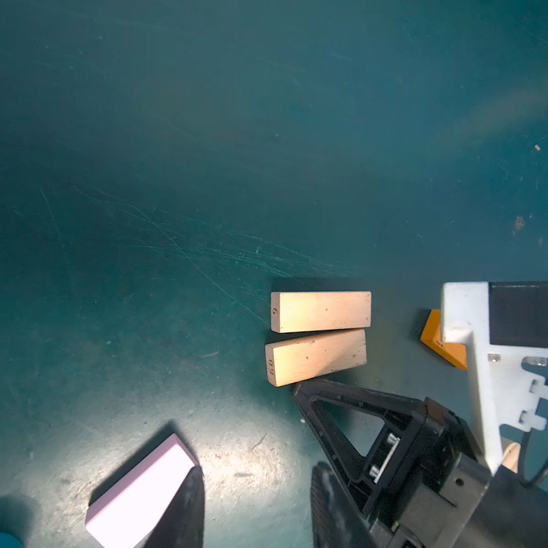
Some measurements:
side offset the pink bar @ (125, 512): 7.3 centimeters left
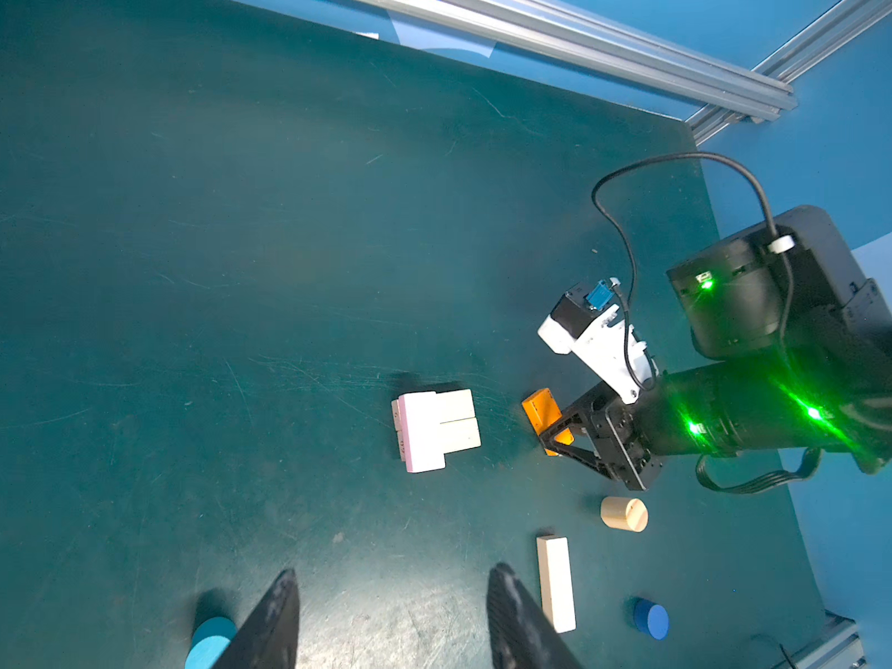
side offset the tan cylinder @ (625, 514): 23.0 centimeters right
